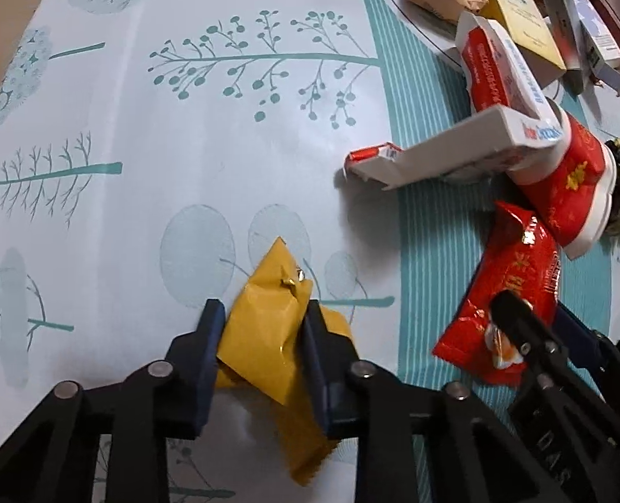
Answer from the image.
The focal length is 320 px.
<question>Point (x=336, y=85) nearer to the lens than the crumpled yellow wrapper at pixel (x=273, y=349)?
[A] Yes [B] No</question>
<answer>[B]</answer>
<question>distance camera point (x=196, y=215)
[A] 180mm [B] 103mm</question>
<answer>[B]</answer>
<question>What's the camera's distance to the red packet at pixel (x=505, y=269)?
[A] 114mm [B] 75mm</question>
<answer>[A]</answer>
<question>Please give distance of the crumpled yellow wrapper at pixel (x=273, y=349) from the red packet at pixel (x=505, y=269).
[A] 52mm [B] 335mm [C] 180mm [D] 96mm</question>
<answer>[D]</answer>
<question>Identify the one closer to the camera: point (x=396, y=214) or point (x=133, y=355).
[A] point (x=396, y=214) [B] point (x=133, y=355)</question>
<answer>[B]</answer>
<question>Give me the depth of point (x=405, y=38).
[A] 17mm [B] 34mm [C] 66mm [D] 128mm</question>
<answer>[D]</answer>
